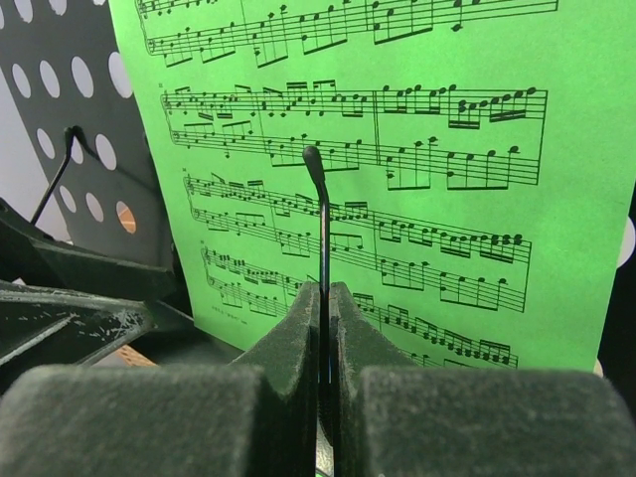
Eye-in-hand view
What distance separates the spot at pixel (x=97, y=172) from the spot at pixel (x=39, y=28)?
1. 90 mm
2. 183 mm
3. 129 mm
1. 90 mm
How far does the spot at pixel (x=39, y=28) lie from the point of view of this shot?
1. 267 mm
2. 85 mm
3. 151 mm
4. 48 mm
1. 267 mm
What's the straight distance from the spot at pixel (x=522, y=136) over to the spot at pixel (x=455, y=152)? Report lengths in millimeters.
21 mm
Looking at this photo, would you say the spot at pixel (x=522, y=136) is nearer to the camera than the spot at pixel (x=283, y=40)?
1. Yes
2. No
1. Yes
